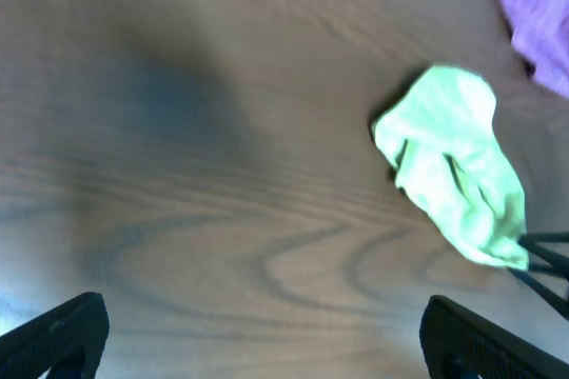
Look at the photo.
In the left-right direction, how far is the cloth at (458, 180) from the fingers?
8.8 inches right
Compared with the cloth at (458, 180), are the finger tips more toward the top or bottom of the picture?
bottom
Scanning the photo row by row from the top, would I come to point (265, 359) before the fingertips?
no
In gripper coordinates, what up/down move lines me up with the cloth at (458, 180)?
3.5 inches down
